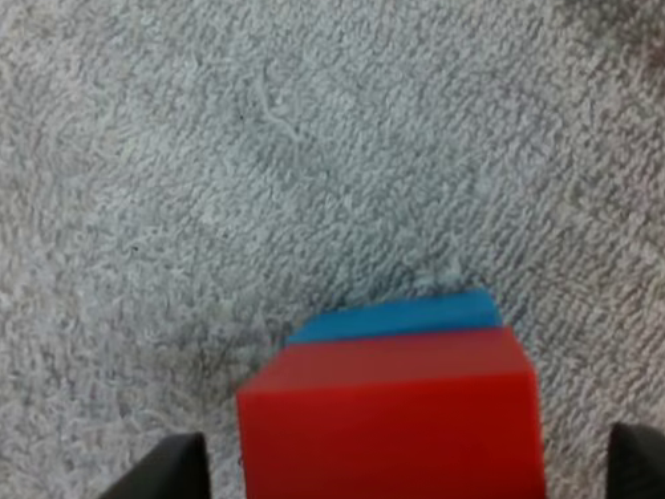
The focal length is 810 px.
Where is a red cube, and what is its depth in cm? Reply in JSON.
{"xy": [393, 473], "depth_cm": 10.3}
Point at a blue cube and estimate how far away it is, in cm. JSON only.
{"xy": [393, 316], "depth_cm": 15.3}
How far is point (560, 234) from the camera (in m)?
0.17
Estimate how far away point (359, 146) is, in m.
0.17
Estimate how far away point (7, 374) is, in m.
0.18
